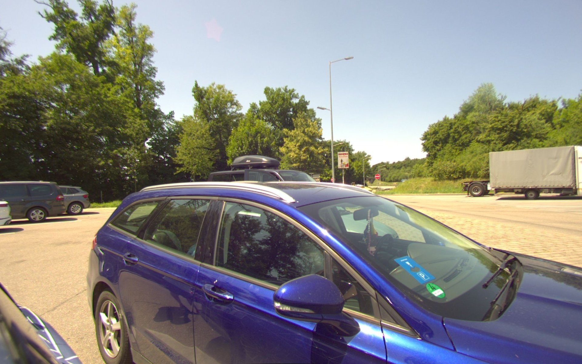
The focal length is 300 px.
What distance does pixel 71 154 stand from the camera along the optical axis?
80.1ft

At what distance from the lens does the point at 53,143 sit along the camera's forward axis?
23.9m

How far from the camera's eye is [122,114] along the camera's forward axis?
3215 cm

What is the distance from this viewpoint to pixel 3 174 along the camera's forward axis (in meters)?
20.5

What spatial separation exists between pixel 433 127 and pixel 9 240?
164 ft

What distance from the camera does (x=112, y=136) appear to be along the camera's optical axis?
27.5 meters

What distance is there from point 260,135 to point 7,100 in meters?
21.9

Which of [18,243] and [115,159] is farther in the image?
[115,159]

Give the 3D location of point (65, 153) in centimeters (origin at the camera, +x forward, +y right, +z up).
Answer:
(2476, -1807, 219)

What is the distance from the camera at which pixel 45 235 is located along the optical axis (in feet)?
30.9

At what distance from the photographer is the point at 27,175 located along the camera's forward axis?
2131 centimetres

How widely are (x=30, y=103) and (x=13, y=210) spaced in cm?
1668

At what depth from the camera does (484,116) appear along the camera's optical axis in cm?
4299

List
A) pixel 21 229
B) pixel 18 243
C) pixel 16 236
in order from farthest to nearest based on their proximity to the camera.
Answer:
1. pixel 21 229
2. pixel 16 236
3. pixel 18 243

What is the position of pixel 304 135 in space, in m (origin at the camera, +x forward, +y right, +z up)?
(24.26, 1.41, 3.53)

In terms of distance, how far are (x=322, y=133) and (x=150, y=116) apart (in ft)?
77.3

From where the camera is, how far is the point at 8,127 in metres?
20.9

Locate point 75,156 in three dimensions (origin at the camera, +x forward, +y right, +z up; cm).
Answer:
(2466, -1716, 194)

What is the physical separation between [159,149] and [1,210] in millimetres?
28519

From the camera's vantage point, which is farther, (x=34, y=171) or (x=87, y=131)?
(x=87, y=131)

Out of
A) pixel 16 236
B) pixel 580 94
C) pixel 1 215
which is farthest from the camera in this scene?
pixel 580 94

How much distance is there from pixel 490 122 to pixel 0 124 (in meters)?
49.0

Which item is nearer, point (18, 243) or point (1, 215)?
point (18, 243)
